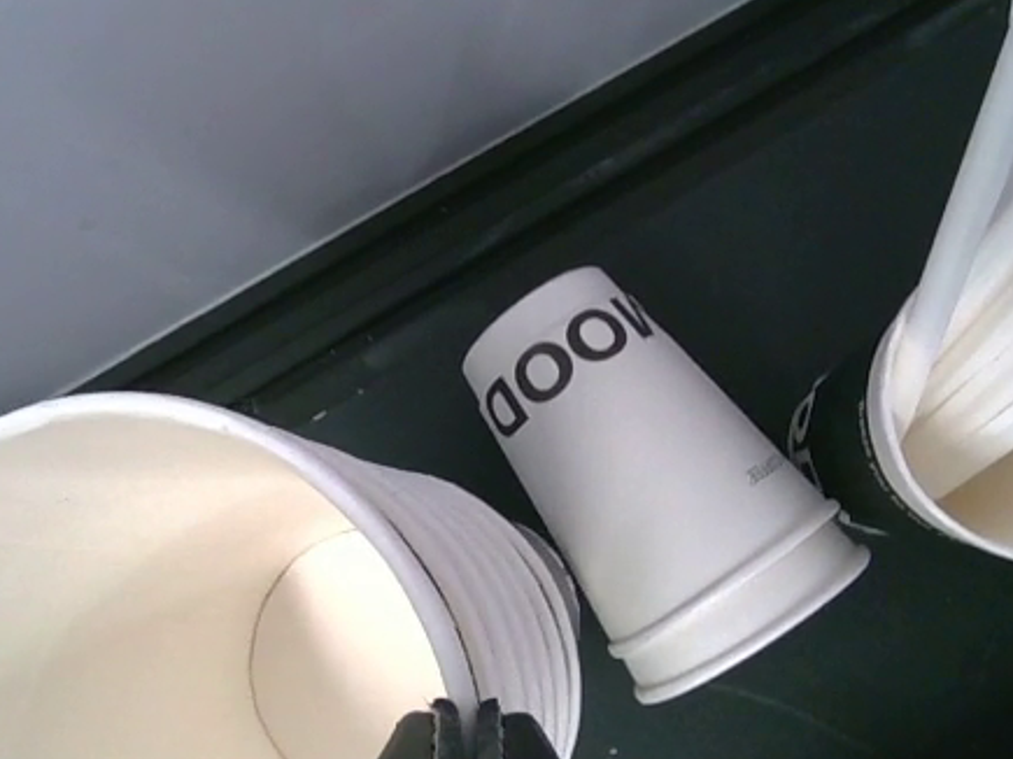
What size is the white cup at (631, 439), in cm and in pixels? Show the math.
Real size ≈ 12.8 cm
Opposite edges: (536, 292), (764, 644)
Size in pixels = √((764 − 536)² + (644 − 292)²) = 419 px
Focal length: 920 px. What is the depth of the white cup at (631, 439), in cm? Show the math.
Distance = focal length × real size / size in pixels = 920 × 12.8 / 419 = 28.1 cm
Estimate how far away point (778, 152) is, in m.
0.374
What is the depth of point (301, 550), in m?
0.196
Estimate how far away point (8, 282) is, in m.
0.296
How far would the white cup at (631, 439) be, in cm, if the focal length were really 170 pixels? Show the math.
Distance = focal length × real size / size in pixels = 170 × 12.8 / 419 = 5.2 cm
